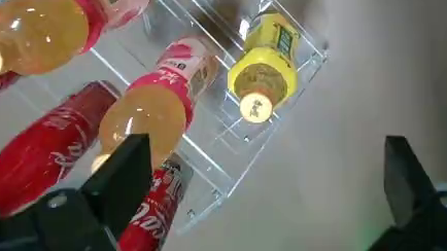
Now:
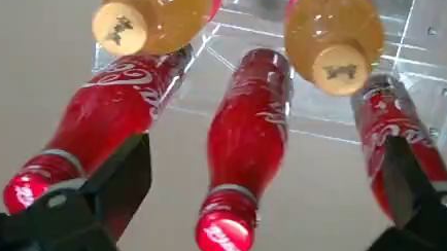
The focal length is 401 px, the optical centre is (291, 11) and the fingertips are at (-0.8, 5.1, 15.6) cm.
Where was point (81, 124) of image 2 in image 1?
out of view
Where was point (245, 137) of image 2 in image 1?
[30, 167]
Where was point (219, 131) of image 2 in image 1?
[17, 148]
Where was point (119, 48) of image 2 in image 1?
out of view
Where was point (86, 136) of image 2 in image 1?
out of view
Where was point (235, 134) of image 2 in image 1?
[24, 160]
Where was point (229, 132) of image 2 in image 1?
[21, 155]
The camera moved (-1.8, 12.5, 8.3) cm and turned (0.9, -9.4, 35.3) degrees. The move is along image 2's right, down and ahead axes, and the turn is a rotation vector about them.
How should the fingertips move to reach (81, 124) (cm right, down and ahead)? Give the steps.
Same point in image 1: out of view, so can't triangulate
Estimated depth ≈ 21.6 cm
Right of the camera = (x - centre x) × depth / focal length = (81 - 291) × 21.6 / 401 = -11.3 cm
Down from the camera = (y - centre y) × depth / focal length = (124 - 11) × 21.6 / 401 = 6.1 cm
From the fingertips = (right, down, depth) - fingertips = (-11.3, 6.1, 21.6) - (-0.8, 5.1, 15.6) = (-10.5, 1.0, 6.0) cm
If I closed now, would that point be between the fingertips? no
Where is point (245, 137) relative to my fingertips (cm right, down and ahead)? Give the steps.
Same point in image 1: (30, 167)
Lens distortion: small
With the camera's turn undone = (30, 167) rotated by (-0.9, 9.4, -35.3) degrees = (237, 260)
Parallax in y = 260 - 137 = 123 px
Pixels from centre = 260 - 11 = 249 px
Depth = (focal length × move down - pixels from centre × move ahead) / parallax = (401 × 12.5 - 249 × 8.3) / 123 = (5012.5 - 2066.7) / 123 = 2945.8 / 123 = 23.9 cm
Right of the camera = (x - centre x) × depth / focal length = (245 - 291) × 23.9 / 401 = -2.7 cm
Down from the camera = (y - centre y) × depth / focal length = (137 - 11) × 23.9 / 401 = 7.5 cm
From the fingertips = (right, down, depth) - fingertips = (-2.7, 7.5, 23.9) - (-0.8, 5.1, 15.6) = (-1.9, 2.4, 8.3) cm
If I closed now, would that point be between the fingertips? no
